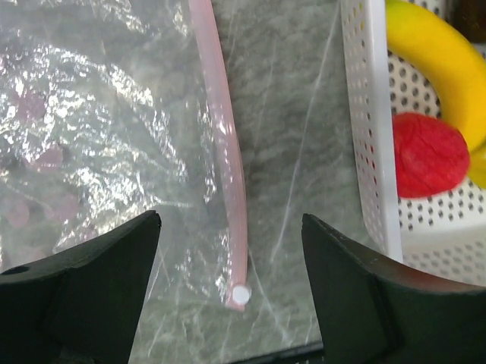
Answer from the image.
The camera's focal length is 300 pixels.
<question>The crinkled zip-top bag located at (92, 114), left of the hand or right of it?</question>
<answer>With respect to the fingers, the crinkled zip-top bag located at (92, 114) is located on the left.</answer>
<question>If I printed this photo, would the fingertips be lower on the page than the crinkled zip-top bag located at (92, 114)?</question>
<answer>Yes.</answer>
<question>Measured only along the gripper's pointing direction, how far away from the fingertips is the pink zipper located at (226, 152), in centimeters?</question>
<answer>The axial distance from the jaws to the pink zipper located at (226, 152) is 9.9 cm.</answer>
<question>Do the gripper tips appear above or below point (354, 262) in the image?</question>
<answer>The gripper tips appear above point (354, 262) in the image.</answer>
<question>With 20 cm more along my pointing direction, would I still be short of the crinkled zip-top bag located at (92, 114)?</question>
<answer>No</answer>
